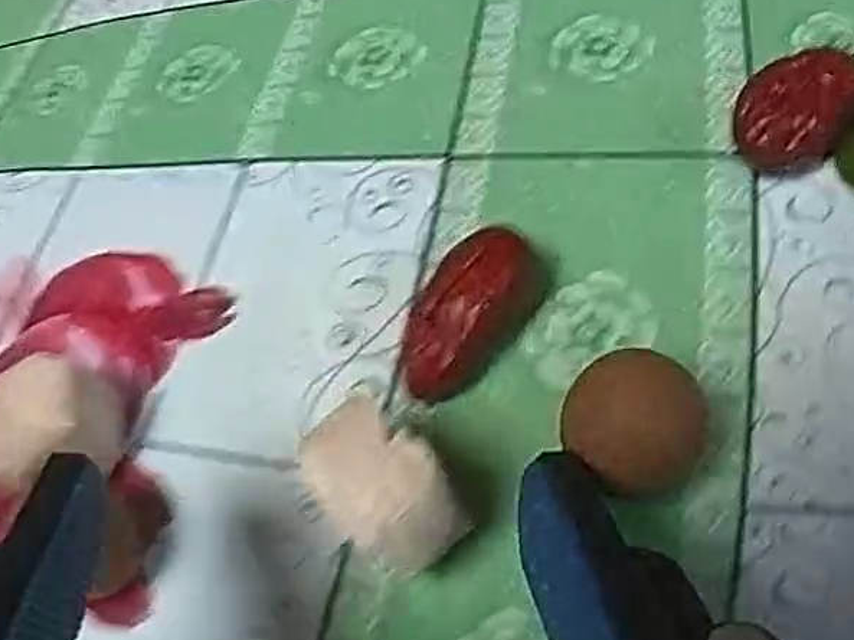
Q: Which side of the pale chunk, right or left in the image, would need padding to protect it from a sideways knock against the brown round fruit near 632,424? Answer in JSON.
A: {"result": "right"}
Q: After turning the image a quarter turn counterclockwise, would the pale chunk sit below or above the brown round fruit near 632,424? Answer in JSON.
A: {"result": "below"}
